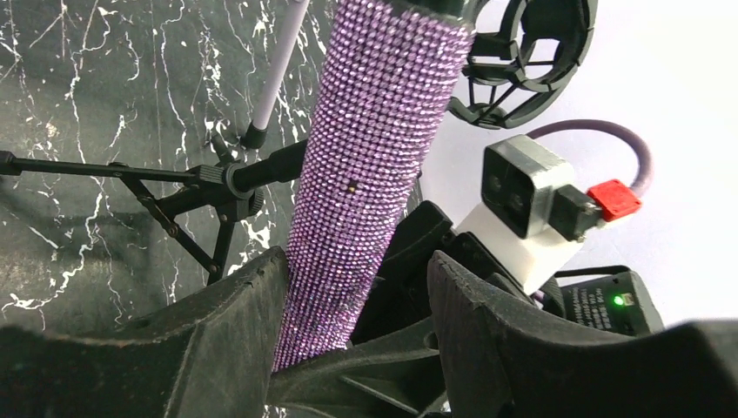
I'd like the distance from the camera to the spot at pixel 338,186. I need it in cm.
approx. 11.9 cm
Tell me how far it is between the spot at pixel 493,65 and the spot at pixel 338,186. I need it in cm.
approx. 11.9 cm
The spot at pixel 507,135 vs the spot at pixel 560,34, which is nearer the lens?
the spot at pixel 560,34
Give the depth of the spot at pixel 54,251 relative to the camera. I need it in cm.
approx. 21.2 cm
